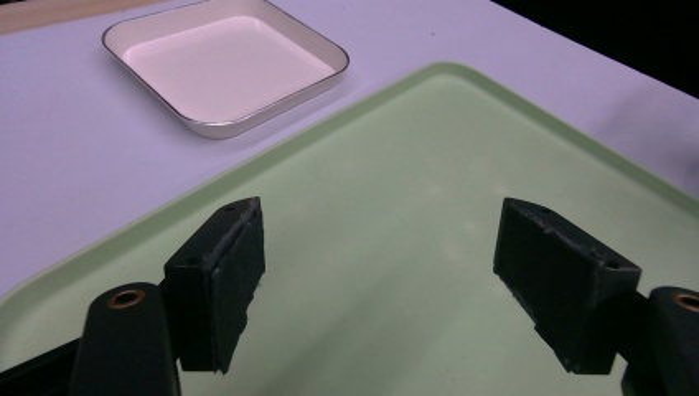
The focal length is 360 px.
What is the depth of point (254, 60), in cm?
31.1
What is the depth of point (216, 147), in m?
0.24
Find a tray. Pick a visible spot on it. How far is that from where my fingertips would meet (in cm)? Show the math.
Where the fingertips would meet: pixel (380, 221), depth ≈ 11.4 cm
Tray: pixel (226, 58), depth ≈ 30.6 cm
Forward = object depth - fingertip depth = 30.6 - 11.4 = 19.2 cm
Right of the fingertips ≈ -11.5 cm
Down from the fingertips ≈ -12.7 cm
Total distance = √(forward² + right² + down²) = √(19.2² + (-11.5)² + (-12.7)²) = 25.7 cm
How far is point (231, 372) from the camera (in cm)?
15.7
